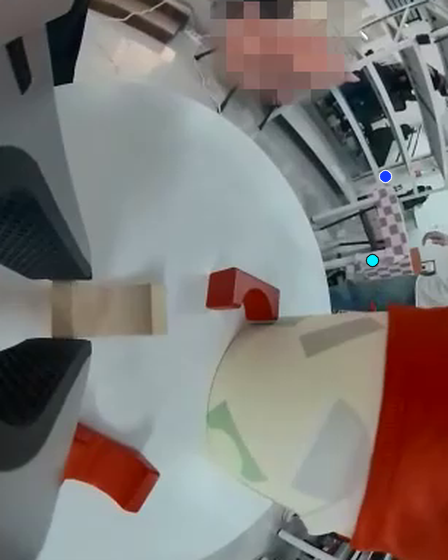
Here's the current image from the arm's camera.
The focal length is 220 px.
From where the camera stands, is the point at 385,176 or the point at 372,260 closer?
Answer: The point at 372,260, it seems.
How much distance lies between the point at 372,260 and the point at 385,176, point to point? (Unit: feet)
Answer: I'd say 7.1 ft.
